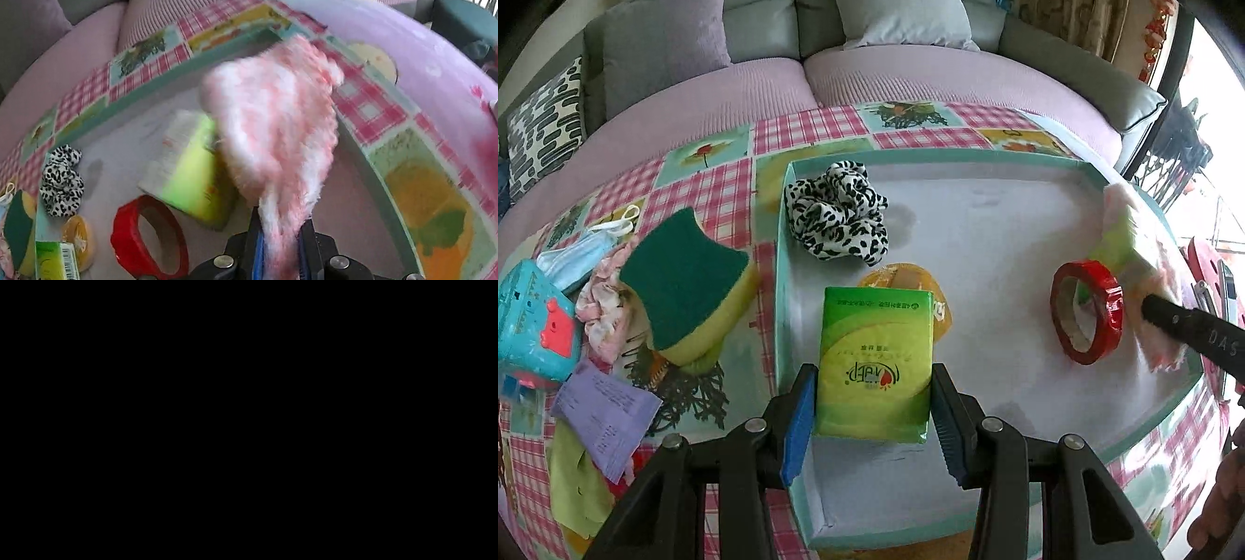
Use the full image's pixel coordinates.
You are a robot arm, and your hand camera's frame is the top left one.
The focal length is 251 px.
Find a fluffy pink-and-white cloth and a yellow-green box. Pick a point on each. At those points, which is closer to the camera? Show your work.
Fluffy pink-and-white cloth: at (277, 130), depth ≈ 12.9 cm
Yellow-green box: at (192, 170), depth ≈ 10.8 cm
Comparison: 10.8 < 12.9
Closer to the camera: yellow-green box
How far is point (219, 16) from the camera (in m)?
0.300
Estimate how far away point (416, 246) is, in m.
0.125
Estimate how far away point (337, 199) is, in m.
0.146
